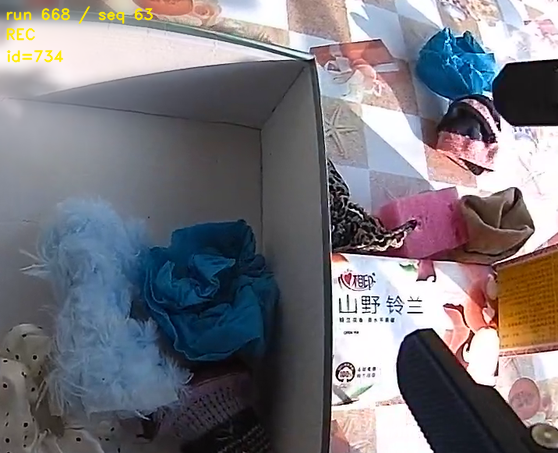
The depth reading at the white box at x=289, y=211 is 29.9 centimeters.
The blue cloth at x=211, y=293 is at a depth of 26.5 centimeters.
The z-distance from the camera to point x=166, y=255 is 27.7 centimeters.
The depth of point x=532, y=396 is 40.9 centimeters.
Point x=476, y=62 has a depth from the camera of 43.9 centimeters.
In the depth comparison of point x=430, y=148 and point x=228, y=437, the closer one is point x=228, y=437.
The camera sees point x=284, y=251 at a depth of 30.2 centimeters.
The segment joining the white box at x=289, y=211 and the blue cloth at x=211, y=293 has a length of 7.3 centimeters.
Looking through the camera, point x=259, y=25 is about 40.0 centimeters away.
